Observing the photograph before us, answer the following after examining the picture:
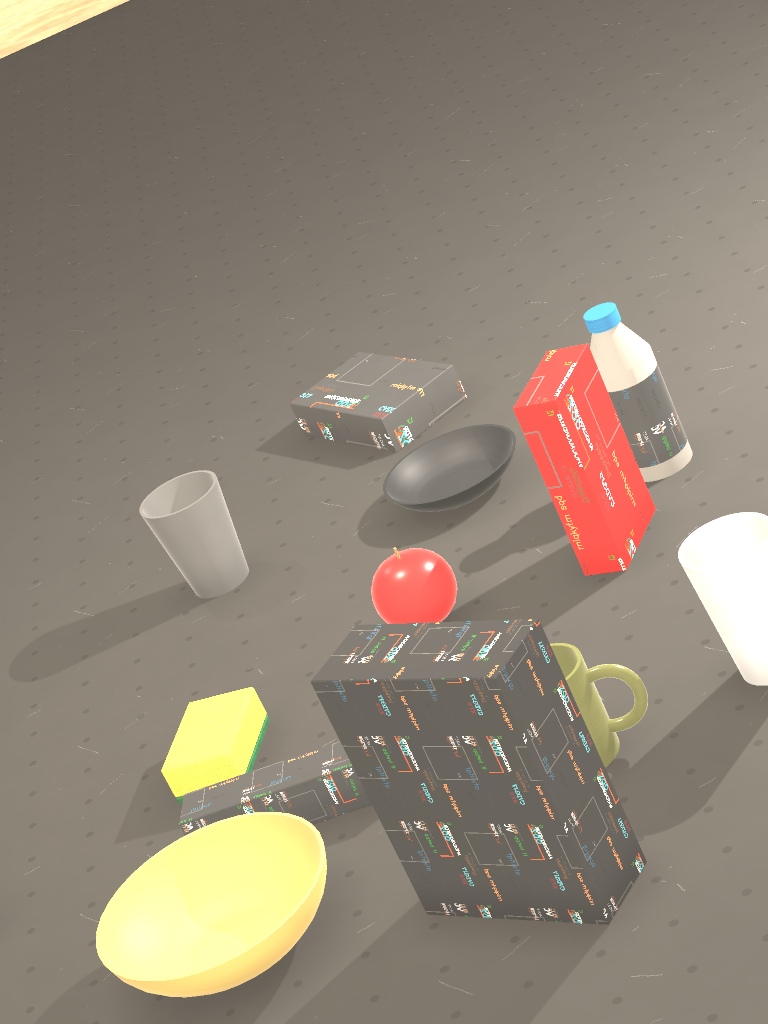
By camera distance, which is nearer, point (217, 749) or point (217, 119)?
point (217, 749)

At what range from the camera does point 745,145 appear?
275.5 centimetres

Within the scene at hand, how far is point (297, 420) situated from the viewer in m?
2.599

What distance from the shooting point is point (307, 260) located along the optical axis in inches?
118.35

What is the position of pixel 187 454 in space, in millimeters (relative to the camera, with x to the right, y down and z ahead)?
(-211, -62, 2639)

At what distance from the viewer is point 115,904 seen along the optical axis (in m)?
1.833

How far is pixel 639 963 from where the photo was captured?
161.0cm

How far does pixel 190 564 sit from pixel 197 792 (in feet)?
1.303

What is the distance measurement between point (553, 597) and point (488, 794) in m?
0.448

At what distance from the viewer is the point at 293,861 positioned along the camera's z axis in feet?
6.026

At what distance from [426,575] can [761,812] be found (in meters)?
0.460

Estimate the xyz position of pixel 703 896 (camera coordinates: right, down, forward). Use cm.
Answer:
(21.4, 25.7, 164.3)

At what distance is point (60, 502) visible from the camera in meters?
2.666

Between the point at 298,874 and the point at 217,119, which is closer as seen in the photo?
the point at 298,874

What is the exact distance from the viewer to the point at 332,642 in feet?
7.057

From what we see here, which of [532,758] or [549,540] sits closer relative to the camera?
[532,758]

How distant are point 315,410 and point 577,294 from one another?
0.312m
